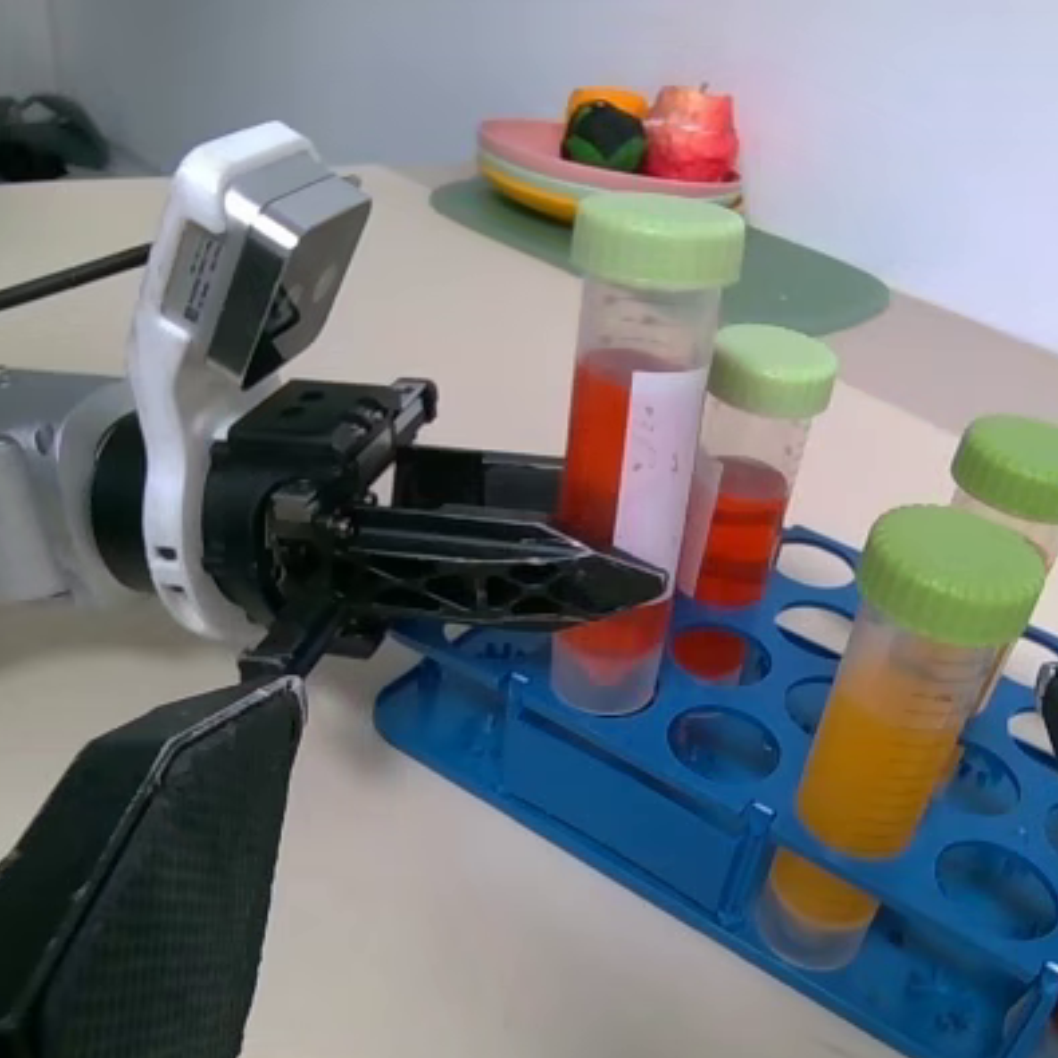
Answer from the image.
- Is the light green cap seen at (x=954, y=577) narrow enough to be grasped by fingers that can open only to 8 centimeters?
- Yes.
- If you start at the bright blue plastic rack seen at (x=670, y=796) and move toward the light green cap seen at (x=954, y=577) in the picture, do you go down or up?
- Up.
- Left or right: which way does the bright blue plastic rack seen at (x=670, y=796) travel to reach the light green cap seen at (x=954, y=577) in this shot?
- Right.
